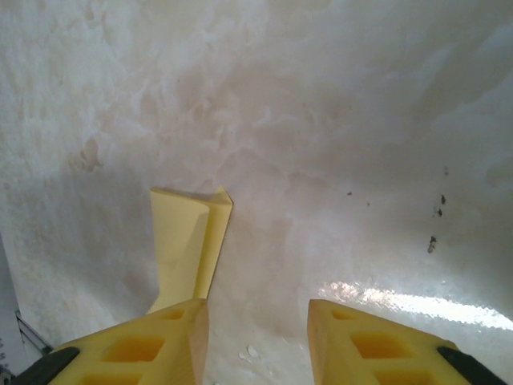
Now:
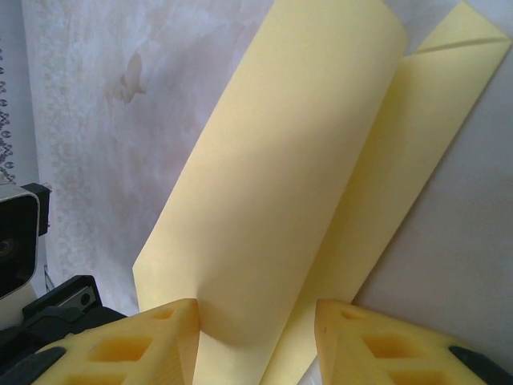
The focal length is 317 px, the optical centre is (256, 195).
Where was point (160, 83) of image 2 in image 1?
[114, 161]
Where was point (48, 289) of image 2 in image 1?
[23, 333]
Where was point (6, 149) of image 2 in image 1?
out of view
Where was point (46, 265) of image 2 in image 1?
[17, 311]
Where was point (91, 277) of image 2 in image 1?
moved
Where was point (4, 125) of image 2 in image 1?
out of view
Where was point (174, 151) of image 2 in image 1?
[131, 207]
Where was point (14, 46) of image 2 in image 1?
out of view
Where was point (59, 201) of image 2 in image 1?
[28, 250]
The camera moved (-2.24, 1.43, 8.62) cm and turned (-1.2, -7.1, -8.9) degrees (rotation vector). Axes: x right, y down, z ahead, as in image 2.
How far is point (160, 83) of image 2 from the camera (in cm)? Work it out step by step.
Same point in image 1: (114, 161)
Lens distortion: small
With the camera's turn undone = (114, 161) rotated by (1.2, 7.1, 8.9) degrees = (165, 138)
Parallax in y = 138 − 83 = 55 px
Pixels from centre = 138 − 195 = -57 px
Depth = (focal length × move down − pixels from centre × move ahead) / parallax = (317 × 1.43 − (-57) × 8.62) / 55 = (453.31 − (-491.34)) / 55 = 944.65 / 55 = 17.2 cm
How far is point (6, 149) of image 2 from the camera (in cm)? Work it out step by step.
Same point in image 1: out of view, so can't triangulate
Depth ≈ 59.6 cm
